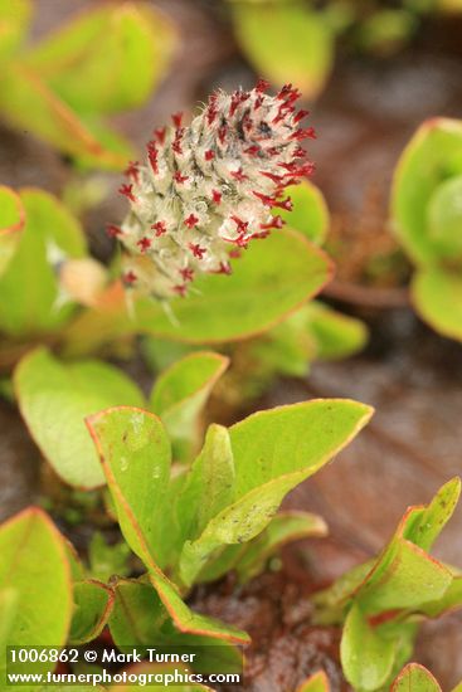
longest extent of the green leaf @ 219,298 = 0.023 m.
the oval leaf @ 69,409 real width = 0.010 m.
depth of the oval leaf @ 69,409 = 0.111 m.
